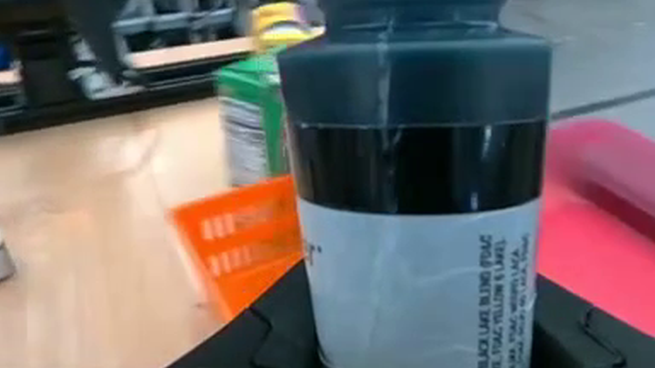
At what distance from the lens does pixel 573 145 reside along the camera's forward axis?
39.7cm

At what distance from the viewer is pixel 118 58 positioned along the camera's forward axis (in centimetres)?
16.6

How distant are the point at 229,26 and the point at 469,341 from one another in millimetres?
2266

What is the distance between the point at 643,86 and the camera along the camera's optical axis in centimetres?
268.0

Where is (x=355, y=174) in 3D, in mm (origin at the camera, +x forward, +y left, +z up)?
(61, -3, 1)

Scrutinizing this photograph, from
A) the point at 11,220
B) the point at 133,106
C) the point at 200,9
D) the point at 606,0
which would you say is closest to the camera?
the point at 11,220

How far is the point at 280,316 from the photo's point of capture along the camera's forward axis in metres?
0.07

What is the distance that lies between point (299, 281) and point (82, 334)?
27.9 cm

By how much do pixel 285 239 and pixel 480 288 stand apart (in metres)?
0.31

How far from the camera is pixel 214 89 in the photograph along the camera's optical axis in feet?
1.96

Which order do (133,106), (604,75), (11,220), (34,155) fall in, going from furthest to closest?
(604,75), (133,106), (34,155), (11,220)

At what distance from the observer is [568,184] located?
413 mm

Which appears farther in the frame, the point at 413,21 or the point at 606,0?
the point at 606,0

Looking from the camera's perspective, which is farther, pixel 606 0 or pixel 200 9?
pixel 606 0

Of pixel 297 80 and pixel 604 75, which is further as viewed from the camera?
pixel 604 75

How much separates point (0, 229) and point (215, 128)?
0.20 meters

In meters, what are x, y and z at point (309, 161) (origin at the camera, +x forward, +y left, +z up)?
(0.065, 0.002, 0.003)

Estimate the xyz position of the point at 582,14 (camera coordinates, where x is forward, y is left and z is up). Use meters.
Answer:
(3.744, -1.784, 1.186)

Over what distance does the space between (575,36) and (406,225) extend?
146.89 inches

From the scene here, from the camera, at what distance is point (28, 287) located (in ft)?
1.15

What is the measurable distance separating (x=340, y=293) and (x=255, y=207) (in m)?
0.28

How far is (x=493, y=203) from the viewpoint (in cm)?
6.0

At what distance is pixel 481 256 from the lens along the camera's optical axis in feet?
0.20
